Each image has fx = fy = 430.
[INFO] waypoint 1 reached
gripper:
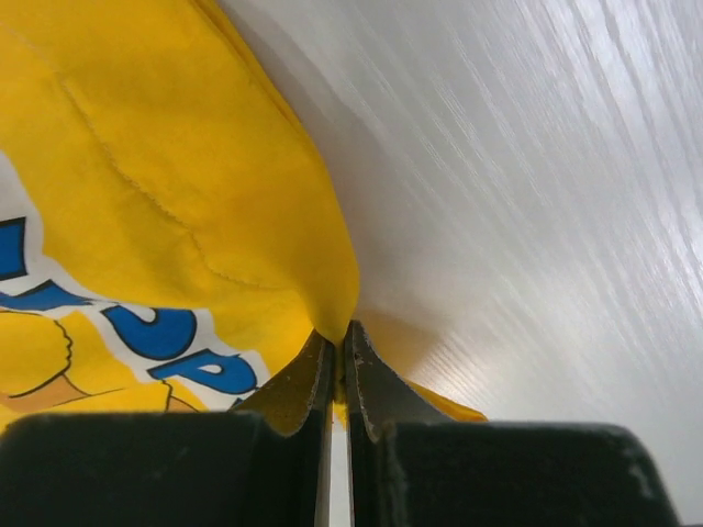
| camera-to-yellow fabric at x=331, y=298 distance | 138 mm. |
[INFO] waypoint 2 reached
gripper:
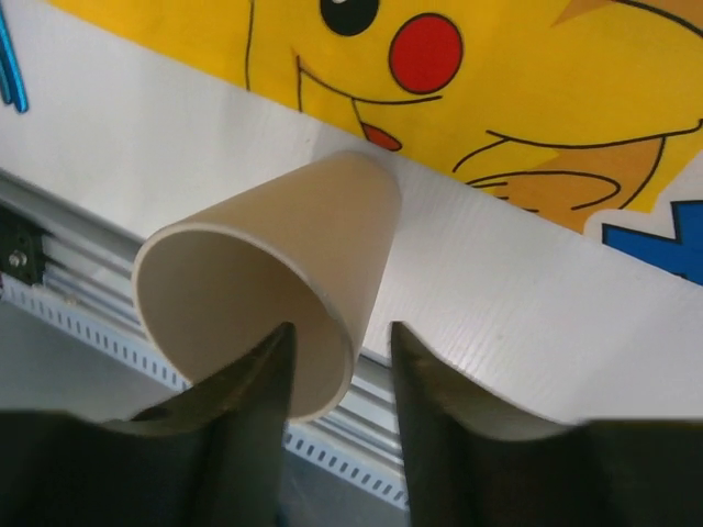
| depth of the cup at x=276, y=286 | 210 mm. |
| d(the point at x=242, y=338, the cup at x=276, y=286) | 31 mm. |
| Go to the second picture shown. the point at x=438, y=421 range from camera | 71 mm. |
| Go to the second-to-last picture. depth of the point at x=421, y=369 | 180 mm. |
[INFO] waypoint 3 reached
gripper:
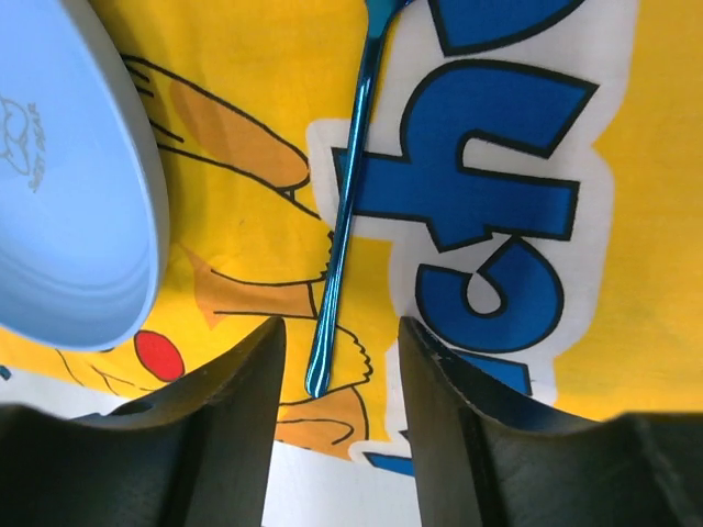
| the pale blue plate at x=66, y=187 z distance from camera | 177 mm. |
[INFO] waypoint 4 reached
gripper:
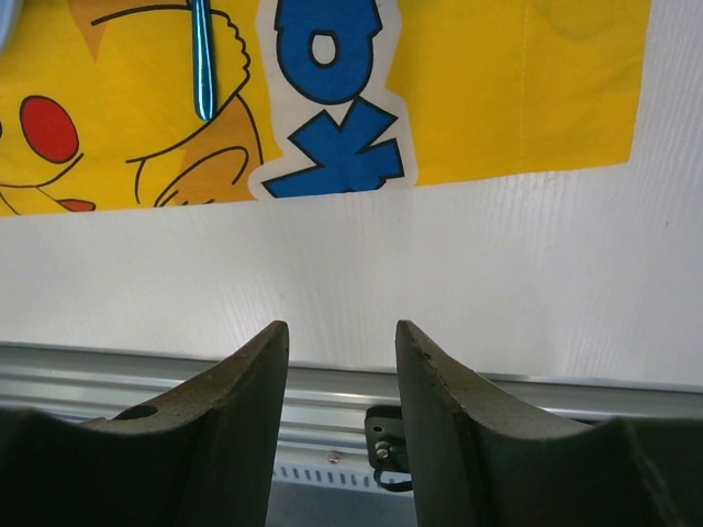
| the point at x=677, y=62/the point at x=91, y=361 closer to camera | The point at x=677, y=62. |
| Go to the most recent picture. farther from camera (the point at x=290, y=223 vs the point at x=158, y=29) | The point at x=290, y=223. |
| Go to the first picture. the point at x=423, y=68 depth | 103 mm. |
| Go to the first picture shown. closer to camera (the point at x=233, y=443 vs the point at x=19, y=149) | The point at x=233, y=443. |
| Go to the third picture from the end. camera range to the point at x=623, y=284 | 226 mm. |
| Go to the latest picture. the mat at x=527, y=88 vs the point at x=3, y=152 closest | The mat at x=527, y=88. |
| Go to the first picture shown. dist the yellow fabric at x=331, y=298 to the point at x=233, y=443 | 105 mm. |
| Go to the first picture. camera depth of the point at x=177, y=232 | 126 mm. |
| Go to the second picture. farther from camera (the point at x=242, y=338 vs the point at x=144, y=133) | The point at x=144, y=133. |
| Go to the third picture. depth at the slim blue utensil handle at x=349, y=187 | 130 mm. |
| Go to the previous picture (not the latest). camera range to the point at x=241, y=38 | 119 mm. |
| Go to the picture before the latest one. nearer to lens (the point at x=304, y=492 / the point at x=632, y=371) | The point at x=632, y=371. |
